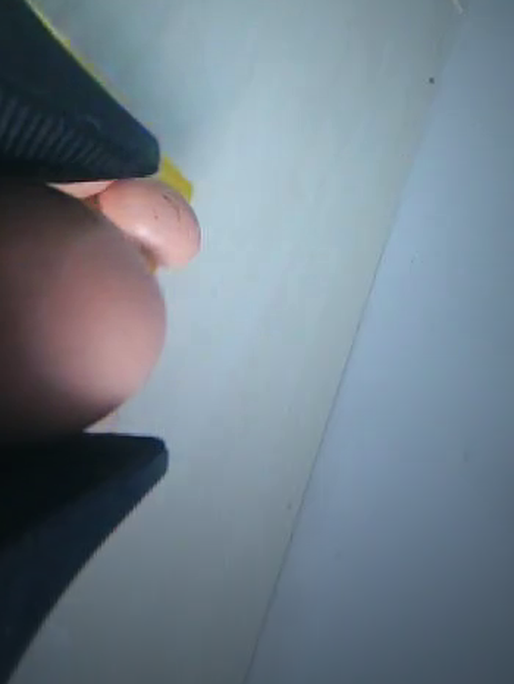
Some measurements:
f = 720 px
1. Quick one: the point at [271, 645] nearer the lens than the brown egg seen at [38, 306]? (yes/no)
No
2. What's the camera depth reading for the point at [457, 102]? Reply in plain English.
27.2 inches.
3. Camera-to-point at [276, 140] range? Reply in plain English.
Its depth is about 21.0 inches.
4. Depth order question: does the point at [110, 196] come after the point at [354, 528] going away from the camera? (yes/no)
No
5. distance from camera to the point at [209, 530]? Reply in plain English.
Maybe 18.7 inches.
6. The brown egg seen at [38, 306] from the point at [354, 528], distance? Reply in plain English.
Best guess: 17.4 inches.
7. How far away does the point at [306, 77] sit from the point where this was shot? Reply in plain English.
22.2 inches, roughly.
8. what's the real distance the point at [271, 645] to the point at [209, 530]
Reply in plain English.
Straight line: 3.7 inches.
